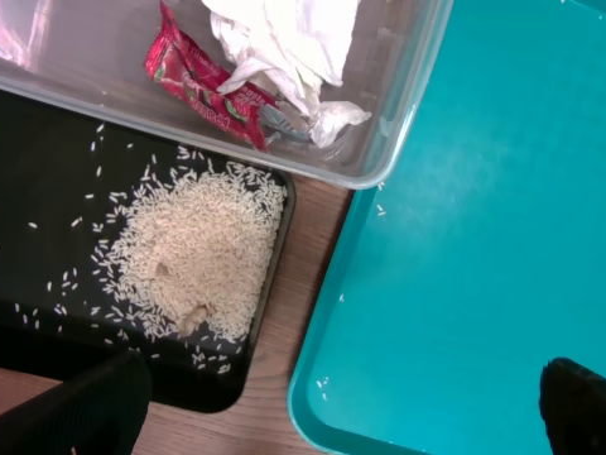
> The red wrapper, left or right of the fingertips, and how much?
10.3 centimeters to the left
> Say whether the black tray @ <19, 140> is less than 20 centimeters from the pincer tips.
no
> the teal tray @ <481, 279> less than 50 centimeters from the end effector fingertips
yes
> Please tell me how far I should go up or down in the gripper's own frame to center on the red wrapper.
5.0 centimeters up
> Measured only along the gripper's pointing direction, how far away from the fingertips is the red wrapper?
19.9 centimeters
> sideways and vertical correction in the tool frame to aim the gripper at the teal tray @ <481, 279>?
10.8 centimeters to the right and 11.2 centimeters down
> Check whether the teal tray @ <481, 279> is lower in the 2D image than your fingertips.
no
